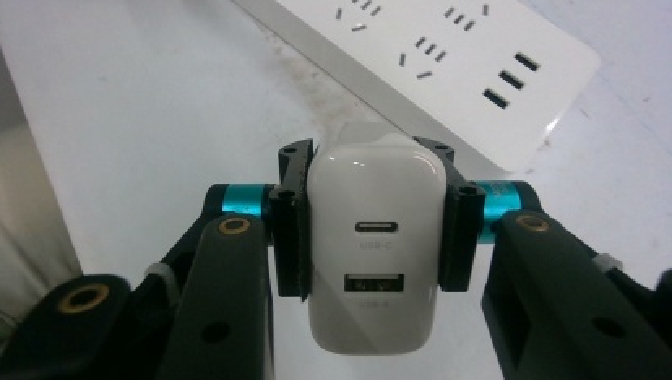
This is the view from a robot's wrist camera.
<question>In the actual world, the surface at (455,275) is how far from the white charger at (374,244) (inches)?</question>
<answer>They're about 0.9 in apart.</answer>
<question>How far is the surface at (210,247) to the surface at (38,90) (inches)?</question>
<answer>About 8.2 in, straight-line.</answer>
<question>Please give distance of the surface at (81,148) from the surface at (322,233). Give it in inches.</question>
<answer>That's roughly 6.8 in.</answer>
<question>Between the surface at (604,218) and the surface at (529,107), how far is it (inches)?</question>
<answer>About 2.9 in apart.</answer>
